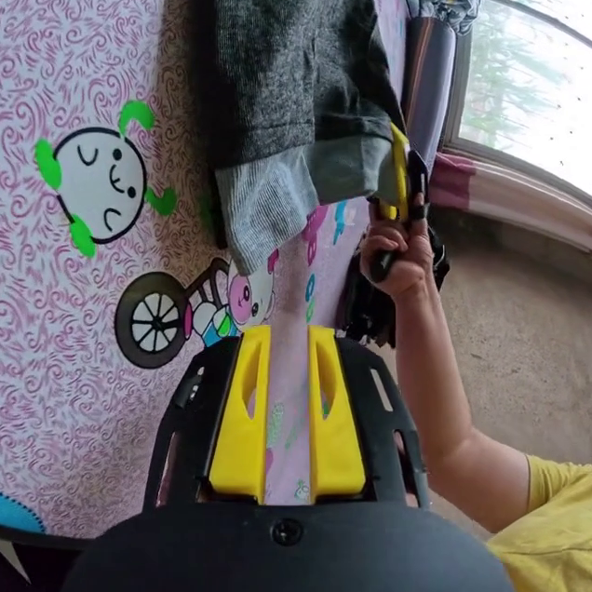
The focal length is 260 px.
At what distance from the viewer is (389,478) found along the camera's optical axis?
0.057 m

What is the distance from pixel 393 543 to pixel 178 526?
4.7 centimetres

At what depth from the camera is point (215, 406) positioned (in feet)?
0.255

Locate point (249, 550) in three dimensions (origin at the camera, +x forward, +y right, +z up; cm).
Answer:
(3.6, -1.0, -5.0)

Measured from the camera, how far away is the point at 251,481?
0.186 ft

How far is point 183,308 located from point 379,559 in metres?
0.142

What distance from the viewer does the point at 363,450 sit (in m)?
0.065

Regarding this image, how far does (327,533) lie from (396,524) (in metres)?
0.016

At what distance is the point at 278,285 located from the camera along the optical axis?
0.853ft

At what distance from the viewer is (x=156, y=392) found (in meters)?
0.129

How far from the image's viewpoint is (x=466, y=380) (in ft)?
3.688

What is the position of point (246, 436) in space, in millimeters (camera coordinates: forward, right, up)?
(69, -15, -41)

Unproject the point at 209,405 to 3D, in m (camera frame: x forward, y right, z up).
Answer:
(0.078, -0.028, -0.035)

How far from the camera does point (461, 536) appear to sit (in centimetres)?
3.6

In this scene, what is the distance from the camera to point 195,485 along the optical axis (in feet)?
0.175
